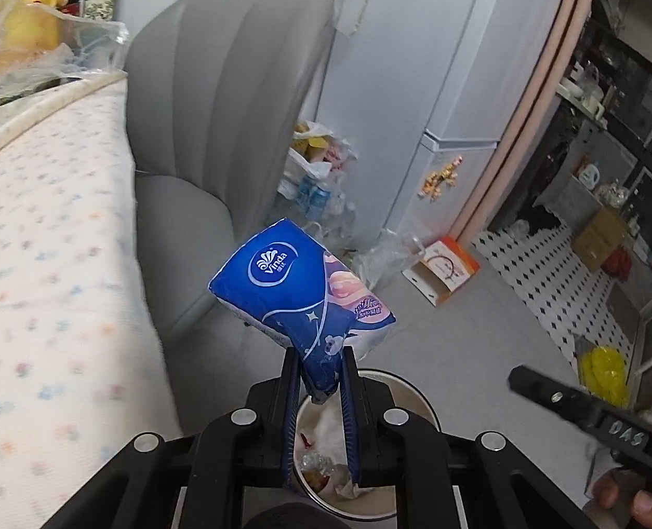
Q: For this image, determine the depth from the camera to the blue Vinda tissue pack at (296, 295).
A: The blue Vinda tissue pack at (296, 295) sits about 12.5 cm away.
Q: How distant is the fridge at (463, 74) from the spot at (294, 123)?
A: About 50.6 cm apart.
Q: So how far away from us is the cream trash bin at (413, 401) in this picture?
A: 47.4 cm, roughly.
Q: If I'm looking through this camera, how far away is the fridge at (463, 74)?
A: That's 63.8 cm.
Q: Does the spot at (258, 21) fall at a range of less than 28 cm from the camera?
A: nope
